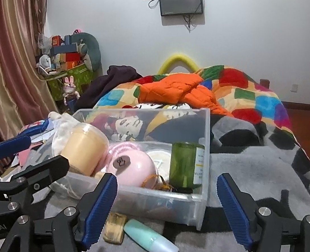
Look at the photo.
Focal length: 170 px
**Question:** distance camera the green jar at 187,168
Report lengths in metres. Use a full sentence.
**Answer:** Measured from the camera, the green jar at 187,168 is 0.189 metres away.

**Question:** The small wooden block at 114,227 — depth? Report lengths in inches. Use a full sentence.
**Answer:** Seen from the camera, the small wooden block at 114,227 lies at a depth of 7.3 inches.

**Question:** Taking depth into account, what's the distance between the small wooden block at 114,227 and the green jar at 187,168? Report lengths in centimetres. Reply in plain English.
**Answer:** Straight-line distance, the small wooden block at 114,227 to the green jar at 187,168: 11.6 centimetres.

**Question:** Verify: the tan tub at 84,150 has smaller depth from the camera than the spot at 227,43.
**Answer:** Yes

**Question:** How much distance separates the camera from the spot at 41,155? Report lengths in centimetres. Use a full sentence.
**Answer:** From where the picture was taken, the spot at 41,155 is about 33.0 centimetres away.

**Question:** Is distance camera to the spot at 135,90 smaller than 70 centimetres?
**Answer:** No

